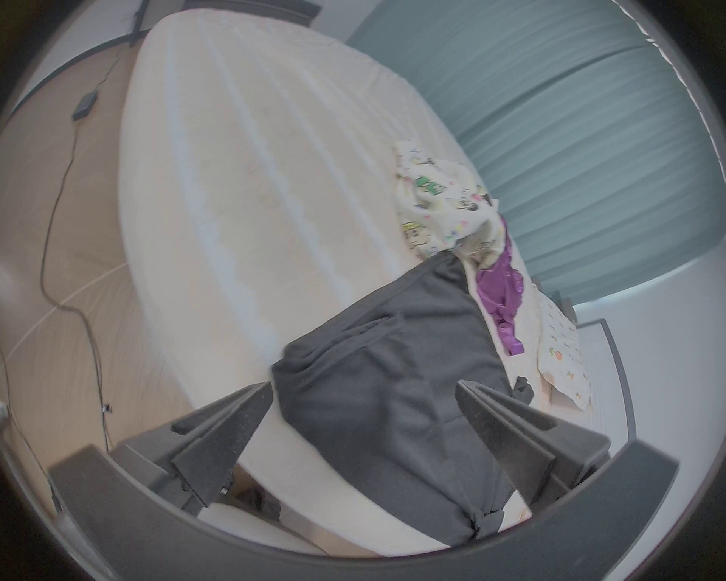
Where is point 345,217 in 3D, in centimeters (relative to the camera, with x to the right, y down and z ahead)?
(-1.8, -7.7, 20.0)

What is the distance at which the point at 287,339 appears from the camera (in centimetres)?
13.0

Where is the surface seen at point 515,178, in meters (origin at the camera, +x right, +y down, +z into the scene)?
(1.143, -0.837, 1.101)

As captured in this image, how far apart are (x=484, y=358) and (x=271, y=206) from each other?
1.139 feet

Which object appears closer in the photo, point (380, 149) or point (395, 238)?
point (395, 238)

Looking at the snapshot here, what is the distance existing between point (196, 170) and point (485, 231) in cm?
36.0

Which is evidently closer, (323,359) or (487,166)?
(323,359)

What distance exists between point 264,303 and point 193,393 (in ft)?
0.247

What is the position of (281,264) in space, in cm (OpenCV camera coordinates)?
(-6.2, -2.0, 14.2)

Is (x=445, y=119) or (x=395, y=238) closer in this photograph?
(x=395, y=238)

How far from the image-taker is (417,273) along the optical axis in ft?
0.744

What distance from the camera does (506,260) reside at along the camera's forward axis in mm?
359

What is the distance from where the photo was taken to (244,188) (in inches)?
5.37

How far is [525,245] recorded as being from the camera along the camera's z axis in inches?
50.37

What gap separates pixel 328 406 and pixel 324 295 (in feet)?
0.280

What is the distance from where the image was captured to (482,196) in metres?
0.295

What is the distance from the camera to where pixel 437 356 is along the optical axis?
211 millimetres

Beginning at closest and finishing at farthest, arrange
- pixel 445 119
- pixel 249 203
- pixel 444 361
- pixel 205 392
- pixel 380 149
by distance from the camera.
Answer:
pixel 205 392, pixel 249 203, pixel 444 361, pixel 380 149, pixel 445 119

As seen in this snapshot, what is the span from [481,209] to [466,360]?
209mm

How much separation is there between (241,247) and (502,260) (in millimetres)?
443

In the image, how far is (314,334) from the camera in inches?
5.53

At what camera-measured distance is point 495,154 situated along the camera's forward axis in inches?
43.72

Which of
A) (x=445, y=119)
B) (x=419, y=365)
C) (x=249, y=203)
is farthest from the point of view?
(x=445, y=119)
